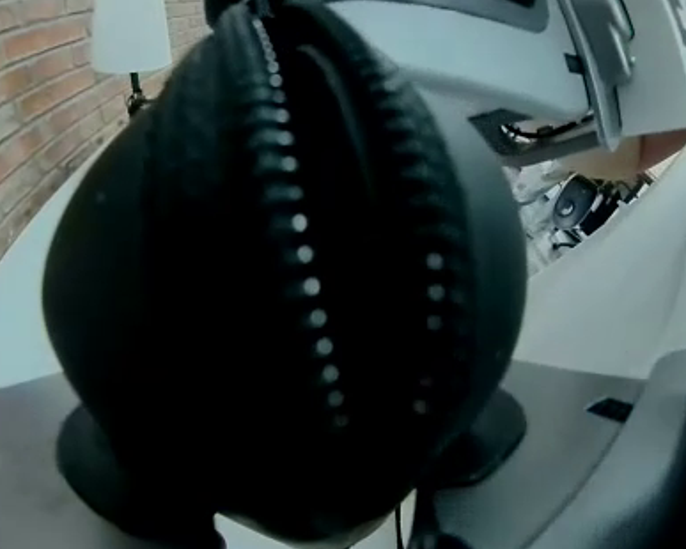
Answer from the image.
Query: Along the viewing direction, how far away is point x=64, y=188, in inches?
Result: 13.0
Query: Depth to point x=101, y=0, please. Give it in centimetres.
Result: 16.5
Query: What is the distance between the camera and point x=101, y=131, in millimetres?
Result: 441
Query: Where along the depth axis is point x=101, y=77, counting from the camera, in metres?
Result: 0.360
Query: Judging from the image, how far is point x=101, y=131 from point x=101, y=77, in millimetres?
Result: 143
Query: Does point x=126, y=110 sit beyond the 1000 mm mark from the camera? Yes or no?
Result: No.
